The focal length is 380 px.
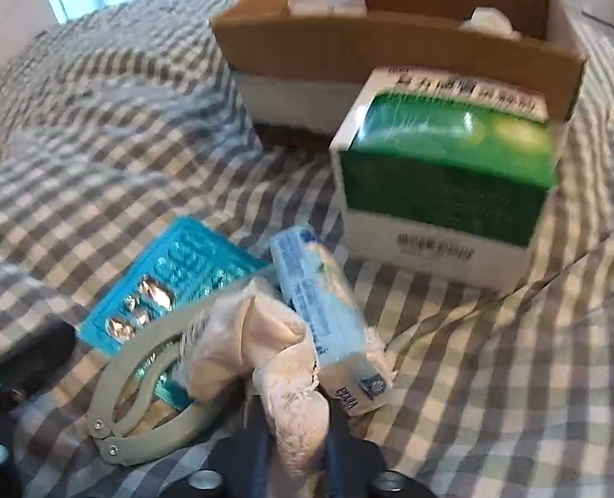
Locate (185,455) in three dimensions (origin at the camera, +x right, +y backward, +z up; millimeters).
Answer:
(-49, -129, -82)

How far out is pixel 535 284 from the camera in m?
0.175

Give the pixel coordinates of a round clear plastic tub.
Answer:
(327, 0)

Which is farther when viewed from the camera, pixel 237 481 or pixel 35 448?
pixel 35 448

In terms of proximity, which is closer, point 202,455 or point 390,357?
point 202,455

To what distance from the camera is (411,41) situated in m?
0.166

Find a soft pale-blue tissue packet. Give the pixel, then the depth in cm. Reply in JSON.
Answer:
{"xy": [327, 311], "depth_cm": 13.5}

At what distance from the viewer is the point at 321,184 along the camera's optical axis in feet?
0.797

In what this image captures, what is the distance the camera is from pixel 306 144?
26.5cm

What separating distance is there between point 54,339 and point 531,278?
0.735 ft

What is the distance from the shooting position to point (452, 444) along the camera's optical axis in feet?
0.414

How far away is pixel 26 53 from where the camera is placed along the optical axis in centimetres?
57.0

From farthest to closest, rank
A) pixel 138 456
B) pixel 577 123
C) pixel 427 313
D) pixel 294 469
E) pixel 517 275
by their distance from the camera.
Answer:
pixel 577 123 → pixel 427 313 → pixel 517 275 → pixel 138 456 → pixel 294 469

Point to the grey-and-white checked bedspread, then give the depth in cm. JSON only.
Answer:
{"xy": [571, 390], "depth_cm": 11.7}

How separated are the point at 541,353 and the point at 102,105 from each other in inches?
13.41

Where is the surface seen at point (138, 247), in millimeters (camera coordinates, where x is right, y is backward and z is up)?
(-93, -194, 3)

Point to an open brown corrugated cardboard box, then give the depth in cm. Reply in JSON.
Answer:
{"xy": [388, 42], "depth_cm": 17.2}

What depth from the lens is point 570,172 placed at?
21.5cm

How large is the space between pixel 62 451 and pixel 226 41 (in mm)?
238

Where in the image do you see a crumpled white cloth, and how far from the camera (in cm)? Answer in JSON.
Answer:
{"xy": [278, 366], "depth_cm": 11.2}

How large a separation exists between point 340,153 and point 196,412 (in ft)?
0.406

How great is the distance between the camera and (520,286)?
17.6cm

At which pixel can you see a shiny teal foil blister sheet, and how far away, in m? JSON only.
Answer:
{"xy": [168, 274], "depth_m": 0.188}
